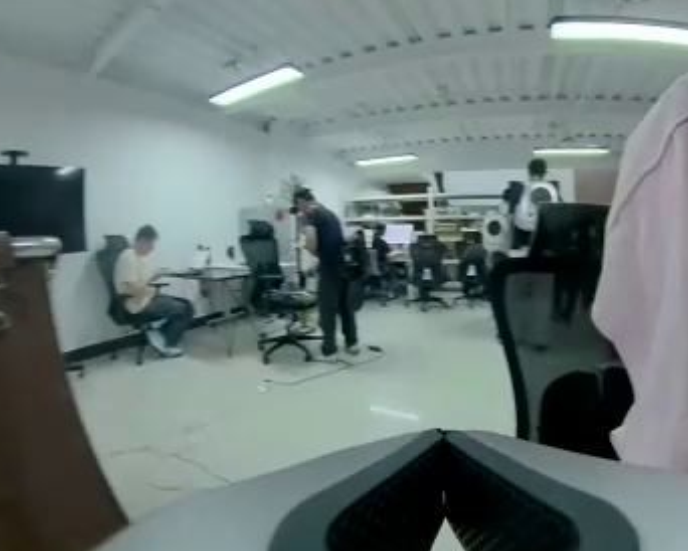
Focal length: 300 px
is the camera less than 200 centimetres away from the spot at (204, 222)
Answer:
no
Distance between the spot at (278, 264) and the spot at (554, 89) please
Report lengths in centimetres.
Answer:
around 376.0 centimetres
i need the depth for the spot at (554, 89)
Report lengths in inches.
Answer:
around 107.3 inches
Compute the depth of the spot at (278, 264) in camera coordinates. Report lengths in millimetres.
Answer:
around 2997 millimetres
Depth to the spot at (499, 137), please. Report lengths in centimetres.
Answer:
around 395.6 centimetres
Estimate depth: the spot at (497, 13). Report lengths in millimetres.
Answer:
around 1778 millimetres
